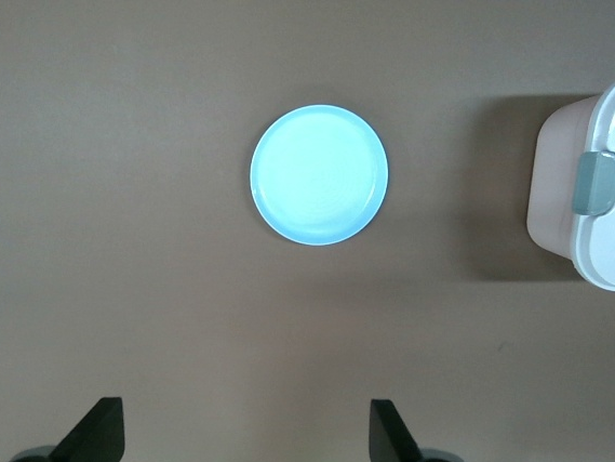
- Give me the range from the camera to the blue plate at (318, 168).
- The camera is separated from the blue plate at (318, 168) by 57.7cm.
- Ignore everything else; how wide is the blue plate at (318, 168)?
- To fit around the blue plate at (318, 168), the fingers should spread 18.6cm.
